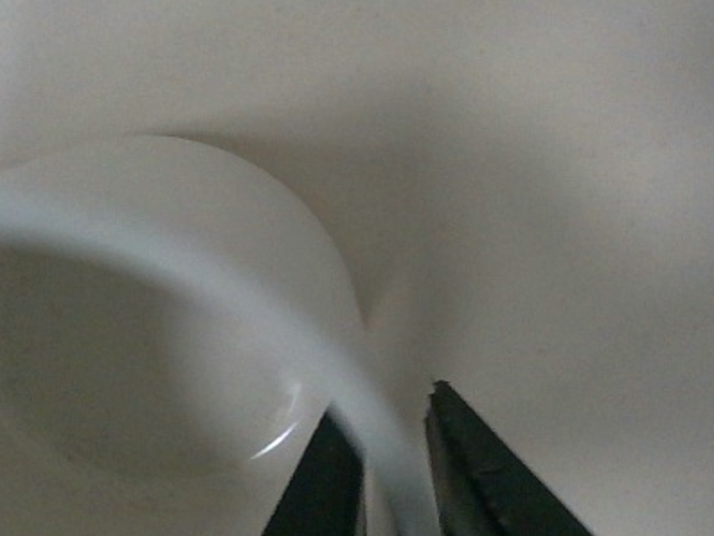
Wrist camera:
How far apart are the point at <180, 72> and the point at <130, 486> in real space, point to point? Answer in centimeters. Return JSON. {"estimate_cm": 8.9}
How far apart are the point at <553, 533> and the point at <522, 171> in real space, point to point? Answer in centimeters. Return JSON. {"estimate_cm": 9.2}
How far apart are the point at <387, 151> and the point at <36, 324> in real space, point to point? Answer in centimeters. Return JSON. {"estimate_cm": 8.2}
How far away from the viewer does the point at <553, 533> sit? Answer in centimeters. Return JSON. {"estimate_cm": 7.3}
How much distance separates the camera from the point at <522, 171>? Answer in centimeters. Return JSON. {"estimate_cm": 15.1}
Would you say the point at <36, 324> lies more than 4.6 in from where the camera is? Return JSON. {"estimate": true}
